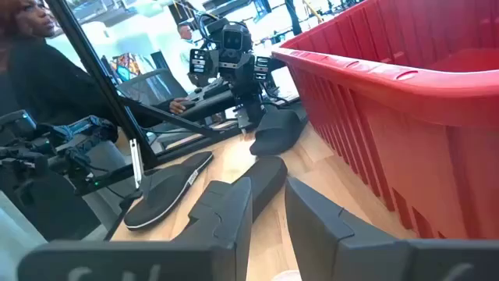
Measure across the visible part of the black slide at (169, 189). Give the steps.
Physical size ≈ 8.6 cm
Edge pixels: (150, 174), (180, 199)
Size in the image = √((180 - 150)² + (199 - 174)²) = 39 px
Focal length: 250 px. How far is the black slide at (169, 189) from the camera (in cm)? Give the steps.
Depth = focal length × physical size / size in the image = 250 × 8.6 / 39 = 55.1 cm
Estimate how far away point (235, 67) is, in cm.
57.4
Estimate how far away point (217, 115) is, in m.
1.110
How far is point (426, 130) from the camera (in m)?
0.148
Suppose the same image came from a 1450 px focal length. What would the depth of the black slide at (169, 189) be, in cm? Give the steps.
Depth = focal length × physical size / size in the image = 1450 × 8.6 / 39 = 319.7 cm
